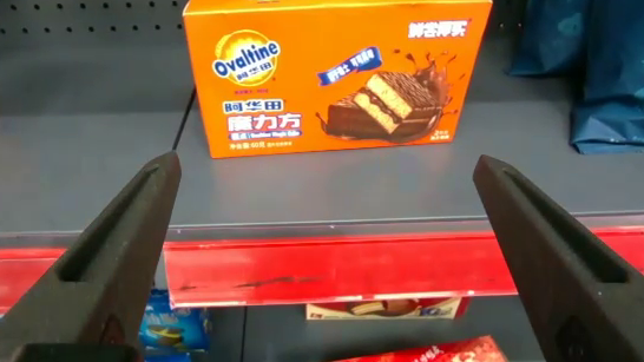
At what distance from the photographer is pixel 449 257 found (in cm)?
23.2

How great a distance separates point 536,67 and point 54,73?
46.5 centimetres

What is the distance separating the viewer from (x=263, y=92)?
244mm

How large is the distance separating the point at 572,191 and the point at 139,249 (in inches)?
10.22

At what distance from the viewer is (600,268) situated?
8.4 cm

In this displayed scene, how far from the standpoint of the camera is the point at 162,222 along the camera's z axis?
10.5cm

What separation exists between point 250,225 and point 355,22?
132 millimetres

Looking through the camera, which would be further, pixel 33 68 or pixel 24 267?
pixel 33 68

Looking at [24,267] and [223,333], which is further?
[223,333]

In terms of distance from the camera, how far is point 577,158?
0.279 metres

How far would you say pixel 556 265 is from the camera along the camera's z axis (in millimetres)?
86

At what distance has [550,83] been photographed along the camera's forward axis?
1.200 ft

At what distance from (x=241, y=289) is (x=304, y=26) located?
0.158 meters

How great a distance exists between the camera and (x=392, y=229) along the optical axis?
228 millimetres

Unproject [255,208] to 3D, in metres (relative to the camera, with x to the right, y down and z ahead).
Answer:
(-0.041, 0.017, 0.235)

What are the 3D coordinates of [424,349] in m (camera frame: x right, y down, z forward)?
(0.126, 0.210, 0.491)

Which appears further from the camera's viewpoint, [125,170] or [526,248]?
[125,170]
